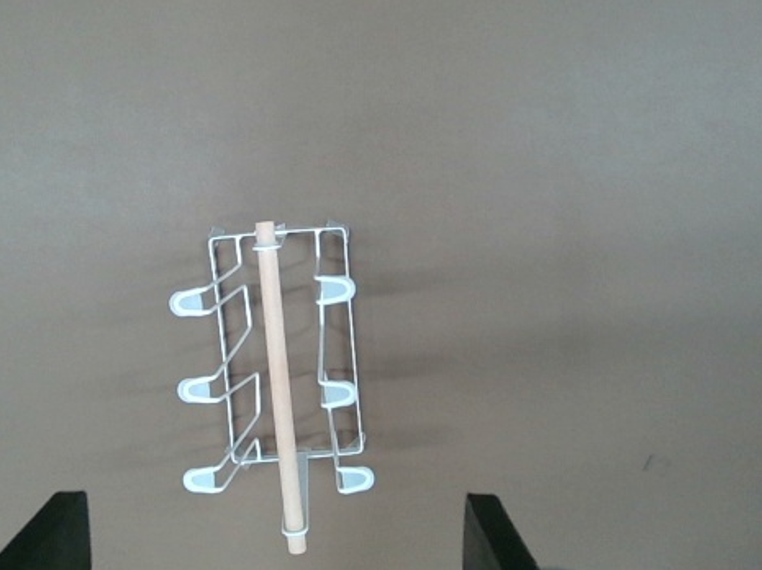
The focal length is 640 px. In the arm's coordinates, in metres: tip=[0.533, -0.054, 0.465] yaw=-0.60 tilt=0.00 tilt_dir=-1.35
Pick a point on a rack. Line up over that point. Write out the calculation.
Rack: pixel (274, 384)
Spot straight below the gripper: (305, 312)
Error right in the picture ≈ -0.021 m
Error up in the picture ≈ -0.031 m
Picture right, in the arm's axes = (cos(yaw), sin(yaw)) = (cos(-0.60), sin(-0.60)) = (0.825, -0.565)
Picture up, in the arm's axes = (-sin(yaw), cos(yaw)) = (0.565, 0.825)
Move = error right * picture right + error up * picture up = -0.021 * (0.825, -0.565) + (-0.031) * (0.565, 0.825) = (-0.035, -0.014) m
Target = tip + move = (0.533, -0.054) + (-0.035, -0.014) = (0.498, -0.068) m
Distance to move = sqrt((-0.035)^2 + (-0.014)^2) = 0.038 m
Lined up before moving (within 0.02 m)? 0.038 >= 0.02, so no
